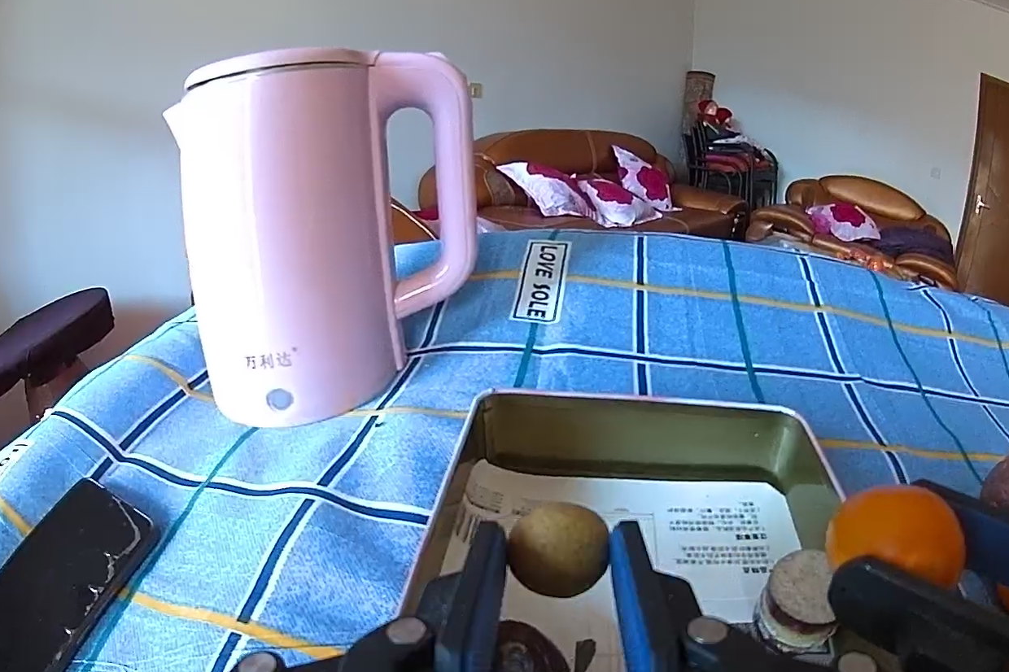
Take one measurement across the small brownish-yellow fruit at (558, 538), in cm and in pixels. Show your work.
Physical size ~ 2.4 cm
Opposite edges: (558, 502), (558, 598)
Size in the image = 598 - 502 = 96 px
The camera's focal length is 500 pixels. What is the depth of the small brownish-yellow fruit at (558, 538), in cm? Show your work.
Distance from the camera = focal length * physical size / size in the image = 500 * 2.4 / 96 = 12.5 cm
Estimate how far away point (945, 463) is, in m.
0.252
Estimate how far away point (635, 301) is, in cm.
37.0
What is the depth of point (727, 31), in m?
3.305
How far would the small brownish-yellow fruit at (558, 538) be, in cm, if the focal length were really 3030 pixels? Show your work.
Distance from the camera = focal length * physical size / size in the image = 3030 * 2.4 / 96 = 75.8 cm
